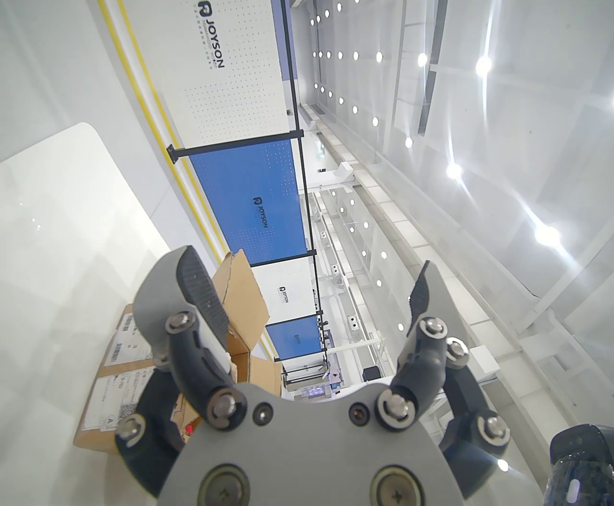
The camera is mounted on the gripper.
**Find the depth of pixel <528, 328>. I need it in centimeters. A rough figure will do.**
Roughly 672 centimetres.

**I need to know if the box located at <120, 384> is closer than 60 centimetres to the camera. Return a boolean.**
True

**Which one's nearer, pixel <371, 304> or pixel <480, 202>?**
It's pixel <480, 202>.

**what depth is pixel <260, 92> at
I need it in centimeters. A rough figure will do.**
Pixel <260, 92> sits about 181 centimetres away.

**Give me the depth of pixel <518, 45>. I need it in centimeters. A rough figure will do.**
It's 471 centimetres away.

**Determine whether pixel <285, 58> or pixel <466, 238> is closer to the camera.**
The nearer one is pixel <285, 58>.

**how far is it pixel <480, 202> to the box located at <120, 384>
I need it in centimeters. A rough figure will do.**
Around 914 centimetres, point to point.

